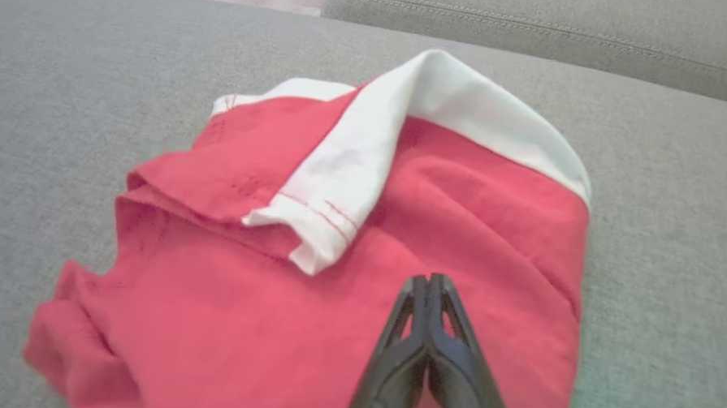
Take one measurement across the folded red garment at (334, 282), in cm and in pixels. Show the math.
True span: about 17.1 cm
Edges: (58, 286), (581, 279)
Span in pixels = sqrt((581 - 58)^2 + (286 - 279)^2) = 523 px
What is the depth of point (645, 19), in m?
0.398
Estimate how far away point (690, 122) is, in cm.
24.5
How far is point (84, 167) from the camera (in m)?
0.186
